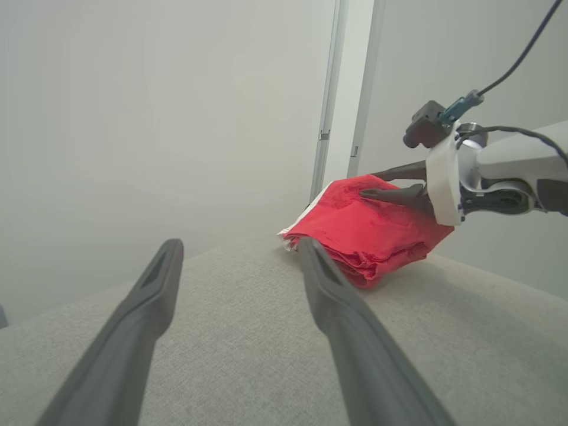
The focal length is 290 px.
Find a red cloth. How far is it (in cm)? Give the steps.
Location: (378, 235)
Endpoints: (318, 199), (408, 263)
Size in the image = sqrt((408 - 318)**2 + (263 - 199)**2) = 110 px
Real size ~ 13.9 cm
Depth = focal length * real size / size in the image = 290 * 13.9 / 110 = 36.6 cm
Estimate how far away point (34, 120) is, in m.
0.460
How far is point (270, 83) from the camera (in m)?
0.793
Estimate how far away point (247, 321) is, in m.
0.275
